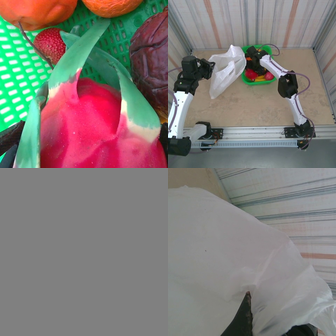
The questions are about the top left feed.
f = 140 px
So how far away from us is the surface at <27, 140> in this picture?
It's roughly 7.5 centimetres from the lens.
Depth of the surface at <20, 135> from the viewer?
Depth: 8.9 centimetres.
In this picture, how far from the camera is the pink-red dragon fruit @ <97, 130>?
I'd estimate 7.3 centimetres.
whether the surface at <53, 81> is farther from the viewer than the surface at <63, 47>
Nope
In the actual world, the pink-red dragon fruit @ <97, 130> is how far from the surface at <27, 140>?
approx 3.8 centimetres
